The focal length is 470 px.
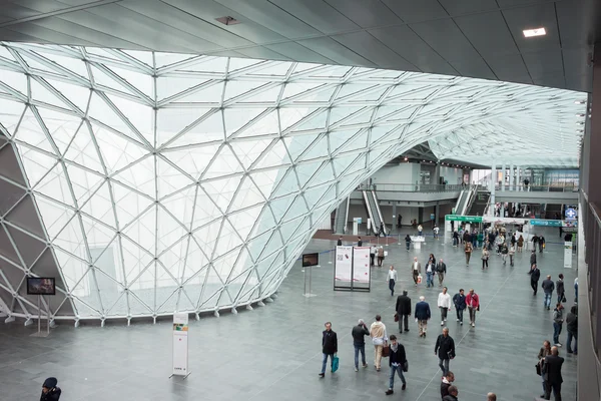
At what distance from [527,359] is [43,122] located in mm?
23418

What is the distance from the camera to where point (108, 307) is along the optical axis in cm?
2570

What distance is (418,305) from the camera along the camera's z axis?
896 inches

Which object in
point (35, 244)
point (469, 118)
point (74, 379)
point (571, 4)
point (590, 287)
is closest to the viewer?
point (571, 4)

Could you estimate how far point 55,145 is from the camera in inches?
863

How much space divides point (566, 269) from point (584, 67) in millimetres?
38391

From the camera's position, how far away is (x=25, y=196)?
2319 centimetres

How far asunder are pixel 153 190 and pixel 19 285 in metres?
9.18

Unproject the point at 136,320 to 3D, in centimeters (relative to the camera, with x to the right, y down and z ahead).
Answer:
(-896, 655, 2595)

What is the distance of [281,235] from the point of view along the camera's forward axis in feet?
101

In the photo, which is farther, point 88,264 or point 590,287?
point 88,264

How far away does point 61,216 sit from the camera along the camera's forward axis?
949 inches

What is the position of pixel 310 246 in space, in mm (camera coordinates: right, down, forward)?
(1176, 5633, 58594)

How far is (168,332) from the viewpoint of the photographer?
24.0m

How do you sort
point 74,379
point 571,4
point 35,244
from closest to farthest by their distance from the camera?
point 571,4, point 74,379, point 35,244

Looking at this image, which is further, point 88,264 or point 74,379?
point 88,264

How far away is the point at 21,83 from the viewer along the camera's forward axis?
19109 mm

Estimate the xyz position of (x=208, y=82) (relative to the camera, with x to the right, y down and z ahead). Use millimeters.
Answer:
(-4017, -5159, 20781)

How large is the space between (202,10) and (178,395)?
13386 mm

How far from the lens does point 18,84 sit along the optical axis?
62.8 feet

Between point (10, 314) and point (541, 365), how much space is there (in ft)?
86.3

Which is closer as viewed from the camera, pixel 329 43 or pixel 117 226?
pixel 329 43

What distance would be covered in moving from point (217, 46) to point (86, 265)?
62.5ft
